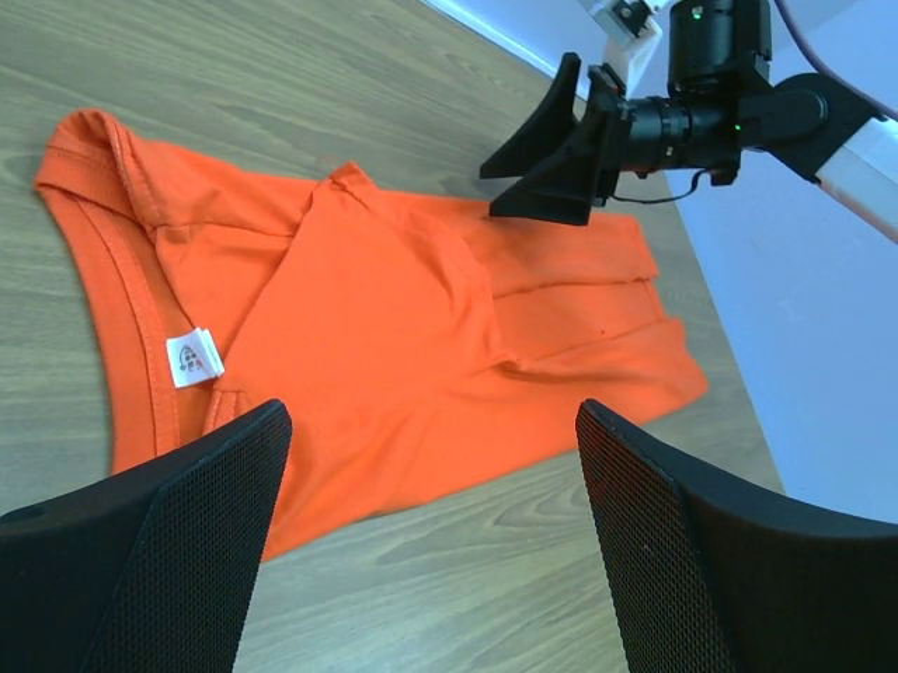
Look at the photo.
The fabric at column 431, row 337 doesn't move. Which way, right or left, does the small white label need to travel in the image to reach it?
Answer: Right
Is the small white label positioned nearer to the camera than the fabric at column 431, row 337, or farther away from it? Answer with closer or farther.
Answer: Closer
